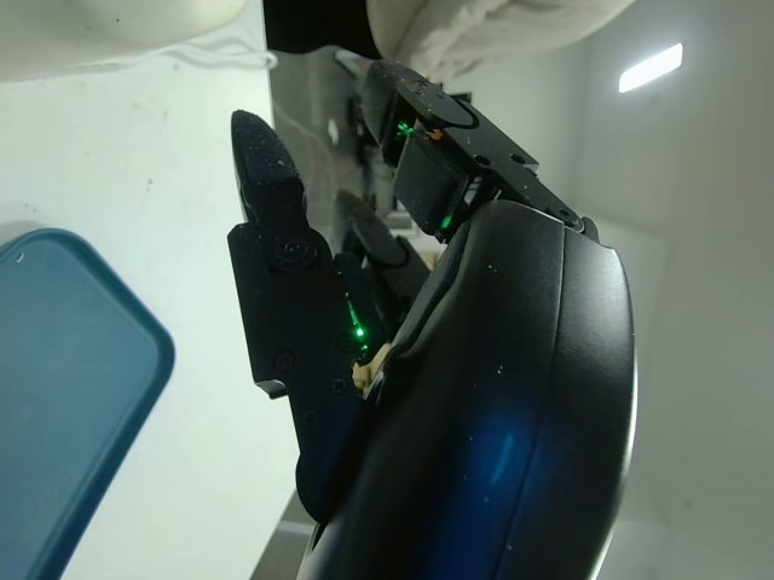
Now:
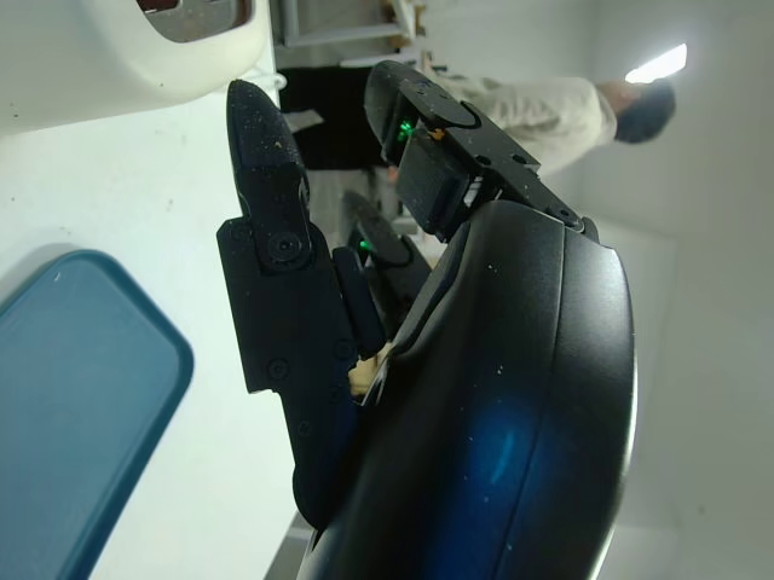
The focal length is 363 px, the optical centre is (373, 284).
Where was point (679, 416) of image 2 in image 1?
[667, 413]
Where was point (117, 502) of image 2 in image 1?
[90, 499]
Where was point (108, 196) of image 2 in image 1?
[79, 172]
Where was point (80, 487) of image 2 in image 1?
[48, 484]
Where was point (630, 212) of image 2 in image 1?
[624, 210]
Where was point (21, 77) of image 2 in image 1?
out of view
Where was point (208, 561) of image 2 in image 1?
[190, 559]
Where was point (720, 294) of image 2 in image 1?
[711, 292]
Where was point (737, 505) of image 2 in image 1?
[723, 502]
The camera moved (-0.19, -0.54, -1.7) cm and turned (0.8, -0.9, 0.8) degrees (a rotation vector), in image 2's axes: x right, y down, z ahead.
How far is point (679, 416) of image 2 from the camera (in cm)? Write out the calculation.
Match in image 1: (667, 413)
Lens distortion: small
With the camera's turn undone = (667, 413) rotated by (-0.8, 0.9, -0.8) degrees = (680, 416)
Disparity in x = 680 − 679 = 1 px, too small to triangulate
Depth ≈ 322.6 cm
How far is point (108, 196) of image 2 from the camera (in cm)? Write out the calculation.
Match in image 1: (79, 172)
Lens distortion: small
With the camera's turn undone = (79, 172) rotated by (-0.8, 0.9, -0.8) degrees = (88, 183)
Disparity in x = 88 − 108 = -20 px
Pixels from centre = 88 − 373 = -285 px
Depth = (focal length × move right − pixels from centre × move ahead) / disparity = (363 × (-0.19) − (-285) × (-1.7)) / (-20) = (-68.97 − 484.5) / (-20) = -553.47 / (-20) = 27.7 cm
